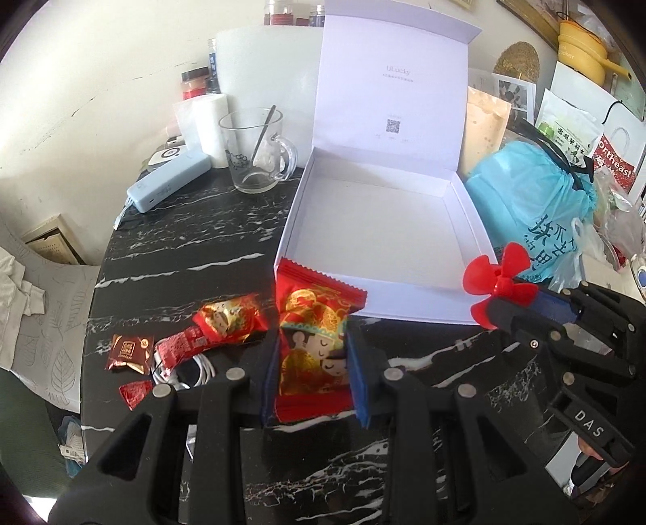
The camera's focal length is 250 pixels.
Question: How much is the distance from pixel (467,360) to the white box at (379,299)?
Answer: 12.1 cm

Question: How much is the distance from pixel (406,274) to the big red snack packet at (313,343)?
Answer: 19.4 cm

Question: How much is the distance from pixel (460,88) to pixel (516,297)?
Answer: 33.0 cm

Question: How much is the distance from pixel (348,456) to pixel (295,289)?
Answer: 15.2 cm

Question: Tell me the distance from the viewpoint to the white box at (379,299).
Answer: 21.2 cm

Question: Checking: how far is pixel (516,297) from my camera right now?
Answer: 11.3 cm

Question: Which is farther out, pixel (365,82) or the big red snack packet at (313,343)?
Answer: Pixel (365,82)

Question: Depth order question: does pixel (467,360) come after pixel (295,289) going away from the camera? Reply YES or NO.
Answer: YES

